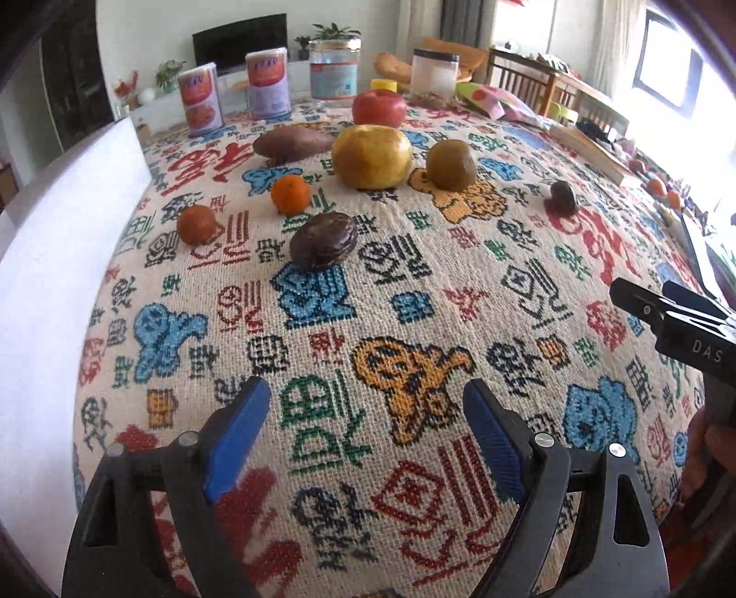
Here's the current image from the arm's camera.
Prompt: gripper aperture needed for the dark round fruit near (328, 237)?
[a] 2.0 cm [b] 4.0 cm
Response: [b] 4.0 cm

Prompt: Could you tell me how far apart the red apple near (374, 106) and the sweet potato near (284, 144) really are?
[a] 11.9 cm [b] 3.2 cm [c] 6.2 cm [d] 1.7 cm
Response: [a] 11.9 cm

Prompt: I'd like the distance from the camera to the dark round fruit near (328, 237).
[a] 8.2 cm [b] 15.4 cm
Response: [b] 15.4 cm

